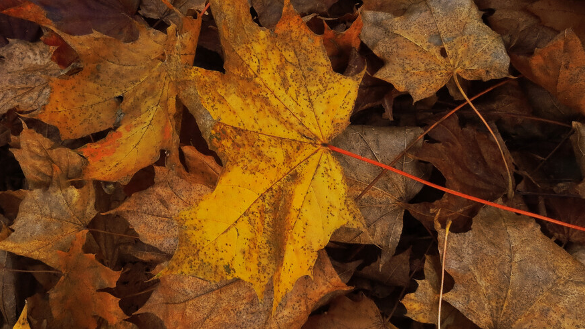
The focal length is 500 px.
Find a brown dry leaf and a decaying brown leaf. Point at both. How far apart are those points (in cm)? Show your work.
Brown dry leaf: pixel (143, 106), depth: about 25.8 cm
Decaying brown leaf: pixel (385, 188), depth: about 26.8 cm
Gap in the image plane: about 13.4 cm
Depth gap = 26.8 - 25.8 = 1.0 cm
Distance = sqrt(gap in the image plane^2 + depth gap^2) = sqrt(13.4^2 + 1.0^2) = 13.4 cm
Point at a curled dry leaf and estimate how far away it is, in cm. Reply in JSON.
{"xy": [267, 154], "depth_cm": 22.9}
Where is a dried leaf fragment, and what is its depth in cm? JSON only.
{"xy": [436, 43], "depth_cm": 26.4}
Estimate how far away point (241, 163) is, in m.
0.223
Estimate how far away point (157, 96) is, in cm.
25.8
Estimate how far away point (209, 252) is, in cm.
21.7
